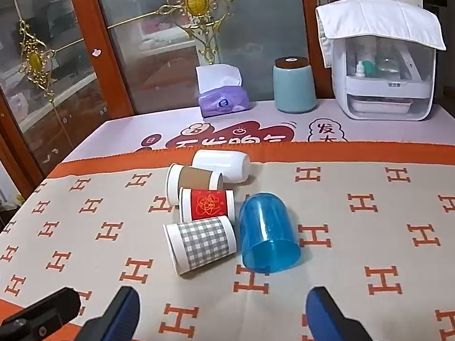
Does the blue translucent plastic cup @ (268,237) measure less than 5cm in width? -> No
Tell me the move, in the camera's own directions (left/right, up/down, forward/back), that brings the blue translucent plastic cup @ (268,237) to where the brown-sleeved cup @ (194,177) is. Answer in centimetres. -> 10.0cm to the left, 8.7cm up and 12.4cm forward
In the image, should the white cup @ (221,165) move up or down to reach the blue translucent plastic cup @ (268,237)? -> Down
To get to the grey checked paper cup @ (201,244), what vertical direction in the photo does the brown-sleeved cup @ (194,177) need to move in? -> Down
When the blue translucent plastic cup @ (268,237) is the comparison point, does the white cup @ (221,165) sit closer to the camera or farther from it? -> Farther
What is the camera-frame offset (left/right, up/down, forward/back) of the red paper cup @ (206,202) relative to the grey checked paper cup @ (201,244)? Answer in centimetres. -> 0.3cm to the right, 5.5cm up and 5.0cm forward
